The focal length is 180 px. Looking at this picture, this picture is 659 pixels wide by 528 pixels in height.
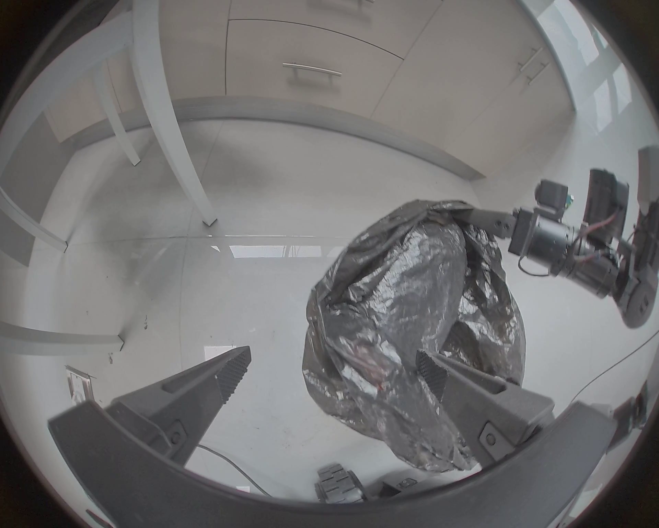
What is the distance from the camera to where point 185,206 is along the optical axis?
0.34 metres

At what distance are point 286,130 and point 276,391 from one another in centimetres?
72.6

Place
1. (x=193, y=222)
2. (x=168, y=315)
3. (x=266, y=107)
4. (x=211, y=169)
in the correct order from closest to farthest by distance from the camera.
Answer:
(x=168, y=315)
(x=193, y=222)
(x=211, y=169)
(x=266, y=107)

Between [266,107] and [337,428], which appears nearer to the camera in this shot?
[337,428]

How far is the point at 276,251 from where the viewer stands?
14.64 inches

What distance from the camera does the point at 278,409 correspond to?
10.62 inches

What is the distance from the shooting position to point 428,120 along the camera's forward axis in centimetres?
46.8

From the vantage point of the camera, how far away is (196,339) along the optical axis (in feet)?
0.88

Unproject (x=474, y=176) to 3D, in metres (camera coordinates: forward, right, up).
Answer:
(0.797, 0.853, 0.515)

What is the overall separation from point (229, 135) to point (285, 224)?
37.4cm

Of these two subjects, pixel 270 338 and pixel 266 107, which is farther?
pixel 266 107

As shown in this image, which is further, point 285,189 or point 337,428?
point 285,189

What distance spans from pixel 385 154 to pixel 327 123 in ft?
0.84

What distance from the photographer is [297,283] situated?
365 millimetres

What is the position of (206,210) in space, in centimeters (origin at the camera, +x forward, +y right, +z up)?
(30.0, -24.1, 10.6)

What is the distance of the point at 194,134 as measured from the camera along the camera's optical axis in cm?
39.7

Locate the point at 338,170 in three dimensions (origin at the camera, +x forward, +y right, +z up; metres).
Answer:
(0.506, 0.031, 0.288)

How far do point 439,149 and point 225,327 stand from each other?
3.286 feet

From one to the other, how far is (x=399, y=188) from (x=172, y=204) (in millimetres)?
677

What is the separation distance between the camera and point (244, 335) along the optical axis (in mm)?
301

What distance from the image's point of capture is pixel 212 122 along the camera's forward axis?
16.95 inches

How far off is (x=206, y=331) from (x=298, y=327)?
17.9cm

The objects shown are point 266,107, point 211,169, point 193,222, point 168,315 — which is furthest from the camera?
point 266,107
